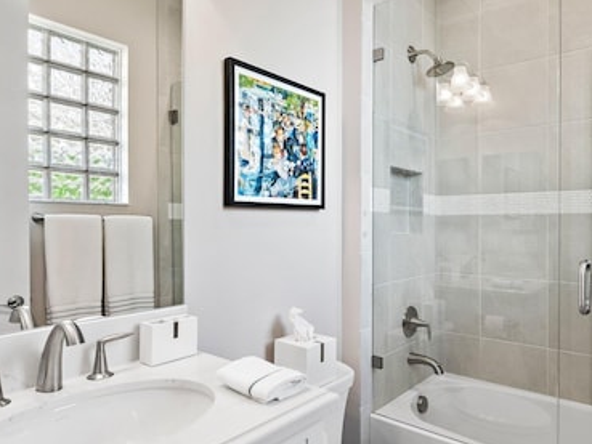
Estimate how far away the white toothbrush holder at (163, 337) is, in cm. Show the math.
Edge pixels: (137, 340), (198, 340)
Real size: about 15.5 cm
Size in the image = 198 - 137 = 61 px
Focal length: about 450 px
Depth = focal length * real size / size in the image = 450 * 15.5 / 61 = 114.3 cm
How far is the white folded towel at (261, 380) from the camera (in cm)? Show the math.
Edge pixels: (221, 367), (296, 393)
Real size: about 16.6 cm
Size in the image = sqrt((296 - 221)^2 + (393 - 367)^2) = 79 px
Depth = focal length * real size / size in the image = 450 * 16.6 / 79 = 94.6 cm
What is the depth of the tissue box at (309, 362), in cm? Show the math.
Edge pixels: (273, 360), (337, 360)
Real size: about 21.9 cm
Size in the image = 337 - 273 = 64 px
Depth = focal length * real size / size in the image = 450 * 21.9 / 64 = 154.0 cm
